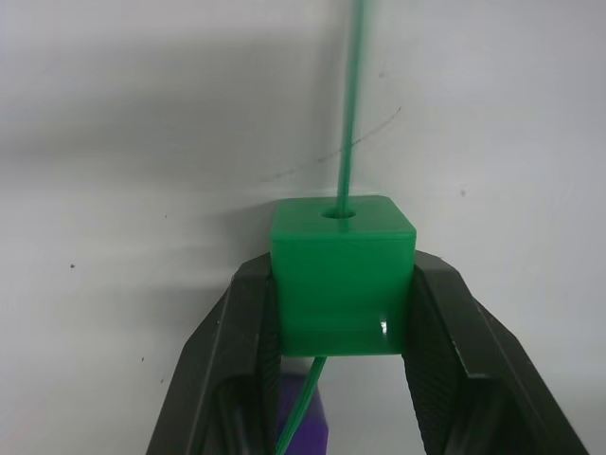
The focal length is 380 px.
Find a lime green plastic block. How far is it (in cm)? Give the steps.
Position in the image: (342, 270)
Endpoints: (274, 278), (411, 274)
Span in the image = √((411 - 274)² + (278 - 274)²) = 137 px
Actual span ≈ 2.7 cm
Distance = focal length × actual span / span in the image = 380 × 2.7 / 137 = 7.5 cm
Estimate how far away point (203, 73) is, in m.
0.085
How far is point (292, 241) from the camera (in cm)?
7.2
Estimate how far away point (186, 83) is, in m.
0.086
